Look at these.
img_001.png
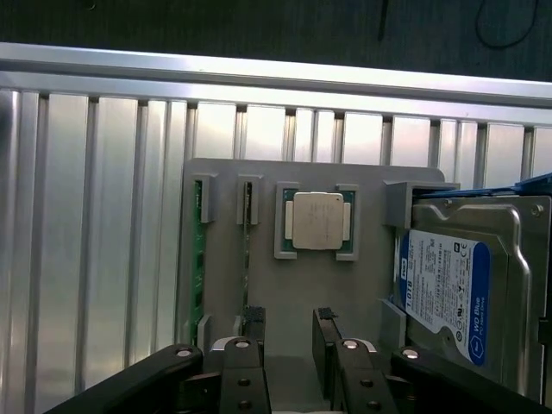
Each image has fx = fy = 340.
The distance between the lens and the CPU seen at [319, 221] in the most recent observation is 10.1in.
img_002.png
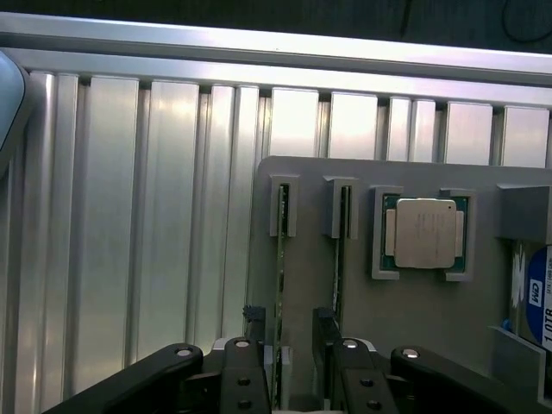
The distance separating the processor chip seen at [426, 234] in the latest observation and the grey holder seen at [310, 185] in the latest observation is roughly 3.0in.
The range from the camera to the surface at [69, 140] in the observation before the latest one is 10.7in.
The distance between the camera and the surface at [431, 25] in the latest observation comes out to 43.0in.
